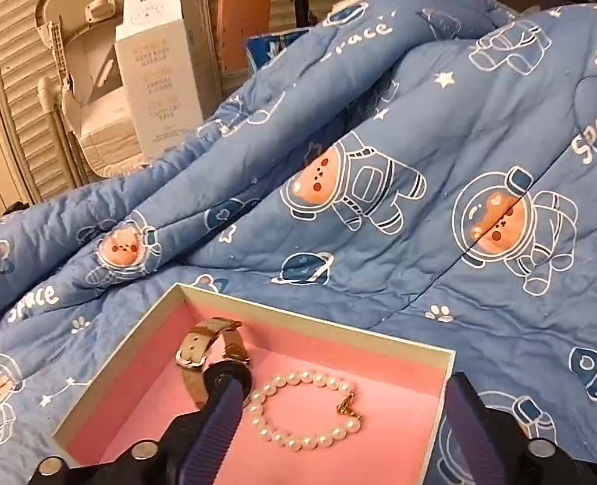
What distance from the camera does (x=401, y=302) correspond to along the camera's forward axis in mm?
269

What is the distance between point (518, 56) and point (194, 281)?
33.0 cm

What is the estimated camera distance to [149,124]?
0.52m

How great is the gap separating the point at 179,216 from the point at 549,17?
376 millimetres

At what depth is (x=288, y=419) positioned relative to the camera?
20.3cm

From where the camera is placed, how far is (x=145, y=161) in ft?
1.81

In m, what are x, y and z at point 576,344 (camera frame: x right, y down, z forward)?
(0.206, 0.071, 0.198)

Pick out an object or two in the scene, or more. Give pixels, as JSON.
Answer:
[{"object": "pearl bracelet", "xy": [305, 411]}, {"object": "box", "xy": [424, 450]}]

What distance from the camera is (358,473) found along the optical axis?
167 millimetres

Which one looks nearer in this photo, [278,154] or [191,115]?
[278,154]

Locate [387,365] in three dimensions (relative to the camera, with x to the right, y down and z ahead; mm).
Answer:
(53, 73, 201)

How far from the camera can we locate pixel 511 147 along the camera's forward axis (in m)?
0.22

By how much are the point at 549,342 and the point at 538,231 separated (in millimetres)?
85

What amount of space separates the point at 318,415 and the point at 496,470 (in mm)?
158

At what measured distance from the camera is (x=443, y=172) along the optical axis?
24.3 cm

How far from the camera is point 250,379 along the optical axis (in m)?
0.23

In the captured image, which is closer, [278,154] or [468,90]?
[468,90]

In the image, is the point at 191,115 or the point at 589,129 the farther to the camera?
the point at 191,115
